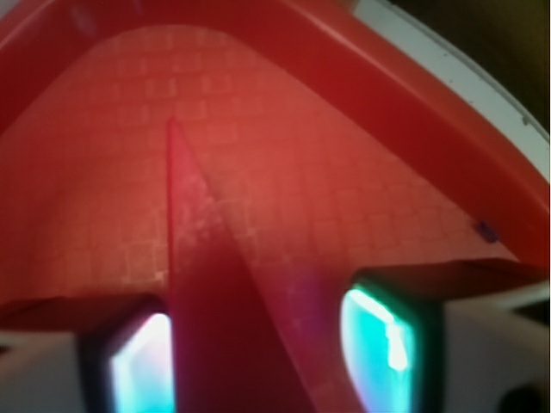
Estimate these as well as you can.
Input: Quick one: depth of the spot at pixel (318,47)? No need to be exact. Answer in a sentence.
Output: That's 8 centimeters.
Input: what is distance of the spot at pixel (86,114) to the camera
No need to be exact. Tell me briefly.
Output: 8 centimeters.
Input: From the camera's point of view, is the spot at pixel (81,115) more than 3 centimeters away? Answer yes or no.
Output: Yes.
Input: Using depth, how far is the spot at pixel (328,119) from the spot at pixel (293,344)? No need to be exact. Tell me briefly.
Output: 7 centimeters
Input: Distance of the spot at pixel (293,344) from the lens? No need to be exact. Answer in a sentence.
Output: I'd estimate 7 centimeters.
